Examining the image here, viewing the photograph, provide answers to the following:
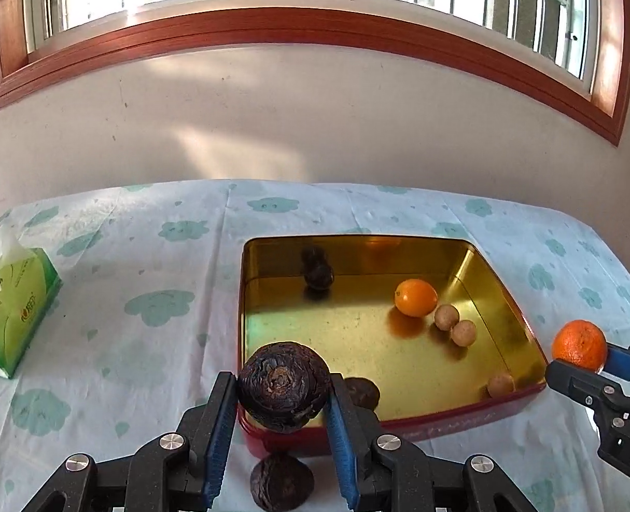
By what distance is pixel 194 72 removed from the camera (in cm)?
46.7

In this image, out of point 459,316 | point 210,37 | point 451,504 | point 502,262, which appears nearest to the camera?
point 451,504

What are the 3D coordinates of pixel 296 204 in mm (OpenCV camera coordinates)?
(-25, -71, 435)

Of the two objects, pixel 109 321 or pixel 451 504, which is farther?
pixel 109 321

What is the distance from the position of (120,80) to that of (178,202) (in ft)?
1.002

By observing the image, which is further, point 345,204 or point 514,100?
point 514,100

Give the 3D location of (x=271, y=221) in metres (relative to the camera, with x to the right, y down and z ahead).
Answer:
(-0.053, -0.044, 0.397)

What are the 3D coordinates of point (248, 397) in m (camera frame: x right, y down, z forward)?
(-0.023, 0.049, 0.102)

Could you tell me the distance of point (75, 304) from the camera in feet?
0.845

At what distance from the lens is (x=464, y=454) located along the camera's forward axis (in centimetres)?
18.4

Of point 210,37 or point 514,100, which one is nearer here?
point 210,37

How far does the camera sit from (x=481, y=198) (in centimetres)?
52.7

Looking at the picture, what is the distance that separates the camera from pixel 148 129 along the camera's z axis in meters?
0.516

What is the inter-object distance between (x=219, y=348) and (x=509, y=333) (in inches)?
10.17

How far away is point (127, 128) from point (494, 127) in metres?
0.731

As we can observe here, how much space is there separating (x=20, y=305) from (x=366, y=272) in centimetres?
35.0

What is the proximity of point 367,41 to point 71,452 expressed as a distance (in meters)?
0.657

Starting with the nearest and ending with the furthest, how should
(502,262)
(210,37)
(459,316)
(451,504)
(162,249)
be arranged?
(451,504) → (459,316) → (162,249) → (502,262) → (210,37)

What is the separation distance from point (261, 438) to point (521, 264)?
404 mm

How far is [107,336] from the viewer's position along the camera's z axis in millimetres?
234

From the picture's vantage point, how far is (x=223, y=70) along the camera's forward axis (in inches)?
18.64

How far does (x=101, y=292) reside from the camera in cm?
27.5

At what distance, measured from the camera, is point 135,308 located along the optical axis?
26.5 centimetres
